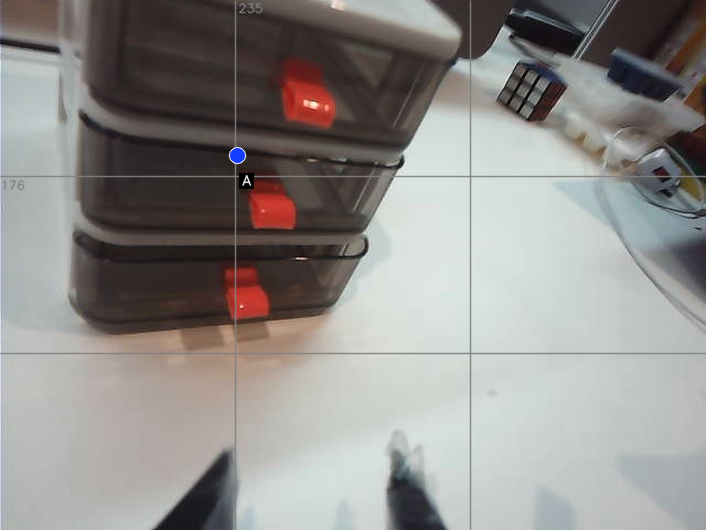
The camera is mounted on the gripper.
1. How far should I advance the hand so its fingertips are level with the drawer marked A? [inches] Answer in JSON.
{"result_in": 4.9}
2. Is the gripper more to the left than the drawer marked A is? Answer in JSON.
{"result": false}
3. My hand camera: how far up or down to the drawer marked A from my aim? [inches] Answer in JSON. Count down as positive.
{"down_in": -0.9}
